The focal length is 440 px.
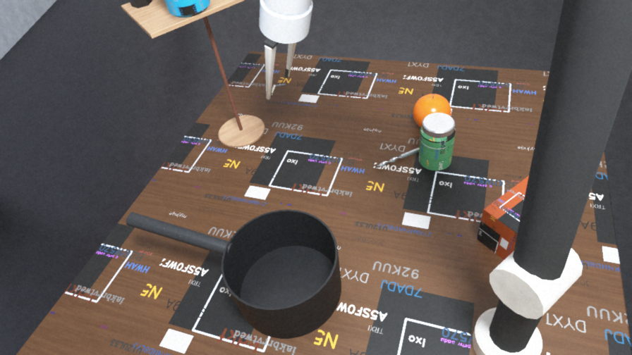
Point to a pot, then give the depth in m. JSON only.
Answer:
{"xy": [271, 268], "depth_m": 0.730}

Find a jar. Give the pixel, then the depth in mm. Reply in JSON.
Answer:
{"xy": [436, 141], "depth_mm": 781}

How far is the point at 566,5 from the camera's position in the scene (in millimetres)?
279

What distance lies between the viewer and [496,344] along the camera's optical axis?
568mm

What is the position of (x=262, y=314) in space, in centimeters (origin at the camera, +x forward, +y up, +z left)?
(59.4, -18.5, 7.2)

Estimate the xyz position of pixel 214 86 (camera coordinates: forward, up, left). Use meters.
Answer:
(2.708, 0.556, 0.625)

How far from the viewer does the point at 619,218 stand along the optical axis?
5.611 ft

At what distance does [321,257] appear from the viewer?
28.87 inches

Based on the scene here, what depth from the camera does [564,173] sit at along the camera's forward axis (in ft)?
1.13

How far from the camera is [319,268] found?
719 millimetres

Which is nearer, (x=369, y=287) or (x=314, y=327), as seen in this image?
(x=314, y=327)

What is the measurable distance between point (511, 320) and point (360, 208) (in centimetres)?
34.1

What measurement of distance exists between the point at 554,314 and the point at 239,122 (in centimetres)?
68.9

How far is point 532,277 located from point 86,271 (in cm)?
71.1

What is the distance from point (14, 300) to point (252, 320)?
1.66 m

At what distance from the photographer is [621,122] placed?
81.32 inches

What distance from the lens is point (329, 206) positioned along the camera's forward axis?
0.81 m

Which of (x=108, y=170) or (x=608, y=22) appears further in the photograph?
(x=108, y=170)

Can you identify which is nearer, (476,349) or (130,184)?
(476,349)
